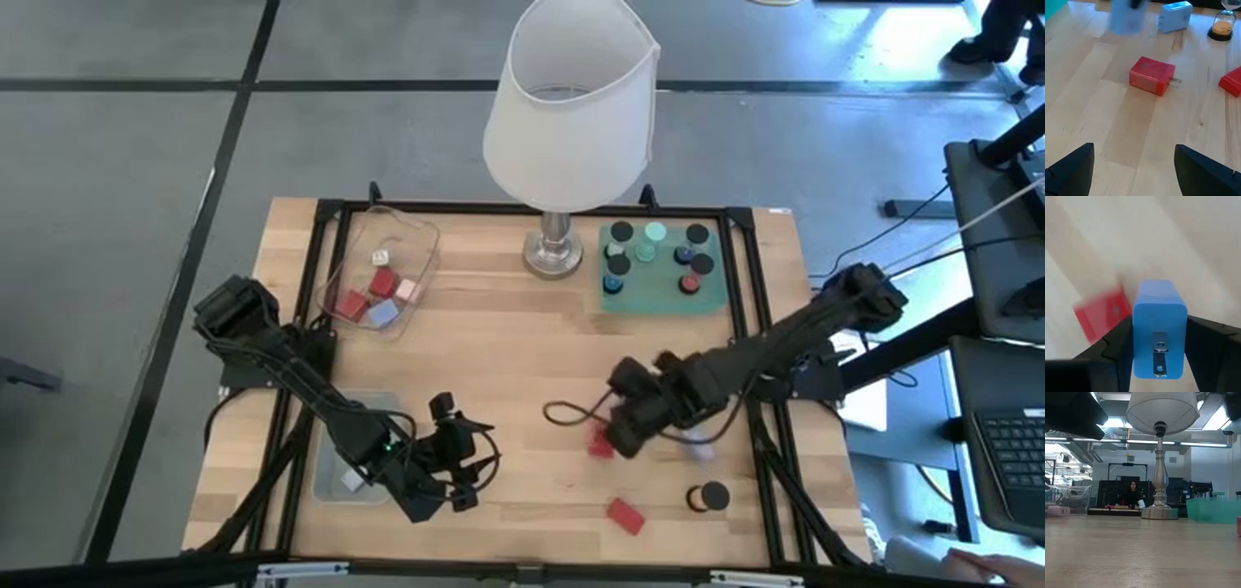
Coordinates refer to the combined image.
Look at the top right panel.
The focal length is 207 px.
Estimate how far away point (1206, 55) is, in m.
0.364
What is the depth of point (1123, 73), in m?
0.339
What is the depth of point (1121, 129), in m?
0.268
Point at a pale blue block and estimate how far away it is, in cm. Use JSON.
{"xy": [1175, 15], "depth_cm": 39.0}
